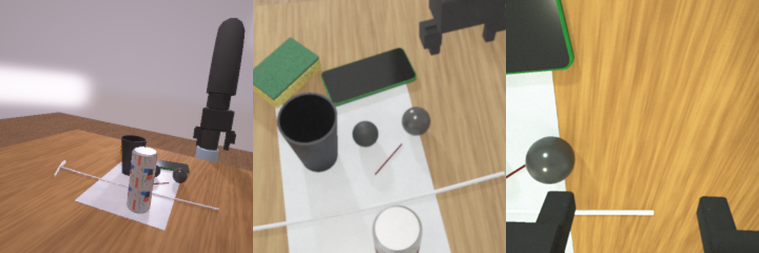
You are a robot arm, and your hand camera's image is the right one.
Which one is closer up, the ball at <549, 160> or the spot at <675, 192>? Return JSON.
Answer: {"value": "ball at <549, 160>"}
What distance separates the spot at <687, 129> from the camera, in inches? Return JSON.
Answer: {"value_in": 9.5}
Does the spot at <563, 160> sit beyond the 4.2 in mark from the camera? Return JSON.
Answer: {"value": true}
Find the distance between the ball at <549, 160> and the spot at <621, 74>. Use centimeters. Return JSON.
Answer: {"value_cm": 9.1}
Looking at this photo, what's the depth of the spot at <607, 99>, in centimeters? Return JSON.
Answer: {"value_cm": 22.4}
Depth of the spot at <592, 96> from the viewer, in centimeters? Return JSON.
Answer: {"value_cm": 22.3}
